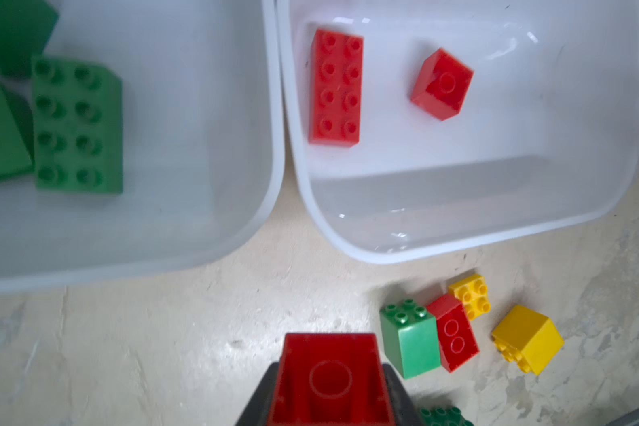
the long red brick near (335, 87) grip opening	3.4 centimetres
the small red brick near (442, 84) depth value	19.3 centimetres
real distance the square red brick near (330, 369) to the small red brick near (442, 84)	19.0 centimetres
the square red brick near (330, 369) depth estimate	8.8 centimetres
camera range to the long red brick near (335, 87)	17.6 centimetres
